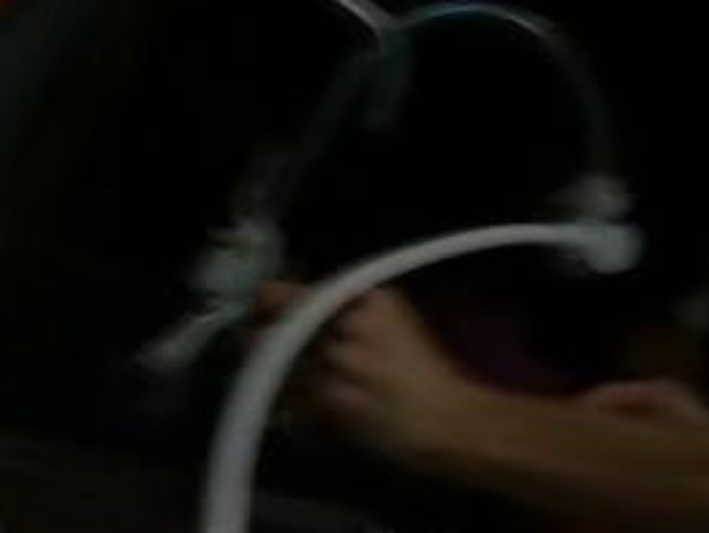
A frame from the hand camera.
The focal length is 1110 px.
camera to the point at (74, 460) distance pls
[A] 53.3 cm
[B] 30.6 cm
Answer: A
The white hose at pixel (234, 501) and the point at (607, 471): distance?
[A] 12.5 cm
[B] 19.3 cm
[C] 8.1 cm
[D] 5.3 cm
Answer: B
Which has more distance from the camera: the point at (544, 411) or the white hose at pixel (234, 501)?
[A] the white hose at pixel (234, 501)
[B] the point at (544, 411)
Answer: B
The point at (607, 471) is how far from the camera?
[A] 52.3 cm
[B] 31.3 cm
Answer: A
